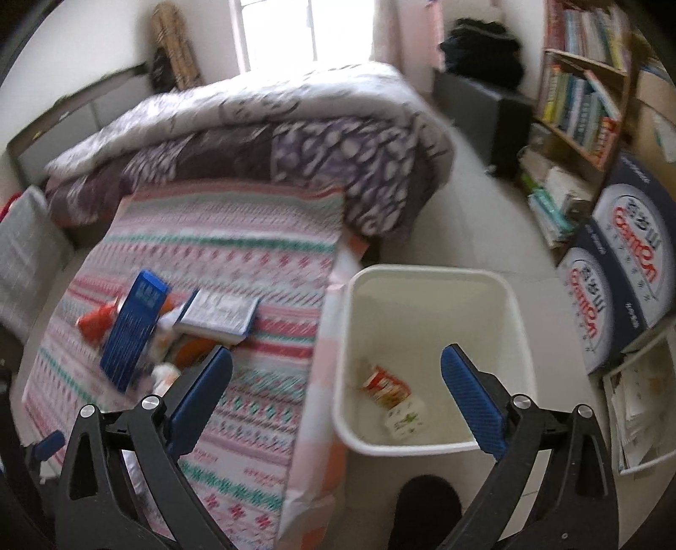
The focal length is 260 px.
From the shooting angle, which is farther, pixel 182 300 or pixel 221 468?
pixel 182 300

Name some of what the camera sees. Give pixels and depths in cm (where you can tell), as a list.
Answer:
- blue box (135, 326): 23.2 cm
- white scrap (406, 417): 39.9 cm
- folded purple quilt (262, 148): 46.6 cm
- white bin (431, 279): 32.8 cm
- bookshelf (583, 97)
- red wrapper (385, 383): 41.9 cm

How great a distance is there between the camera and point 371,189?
0.440 m

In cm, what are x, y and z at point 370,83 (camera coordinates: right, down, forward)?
(7.8, -47.4, 50.8)

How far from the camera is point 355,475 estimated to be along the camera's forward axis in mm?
377

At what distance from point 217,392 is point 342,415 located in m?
0.172

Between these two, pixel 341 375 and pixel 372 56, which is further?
pixel 372 56

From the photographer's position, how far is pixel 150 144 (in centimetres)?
56.7

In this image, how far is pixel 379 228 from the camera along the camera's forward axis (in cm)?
47.9

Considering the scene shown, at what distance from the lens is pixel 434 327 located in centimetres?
37.6

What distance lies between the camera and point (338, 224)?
0.417 m

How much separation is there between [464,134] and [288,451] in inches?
62.41

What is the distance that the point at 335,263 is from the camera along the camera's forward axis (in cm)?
34.9

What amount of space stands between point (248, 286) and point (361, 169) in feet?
0.921

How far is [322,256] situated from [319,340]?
121mm

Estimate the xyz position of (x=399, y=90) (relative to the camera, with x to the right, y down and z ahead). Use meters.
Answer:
(0.151, -0.456, 0.507)

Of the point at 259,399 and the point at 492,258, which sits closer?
the point at 259,399

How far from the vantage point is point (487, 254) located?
0.690 m
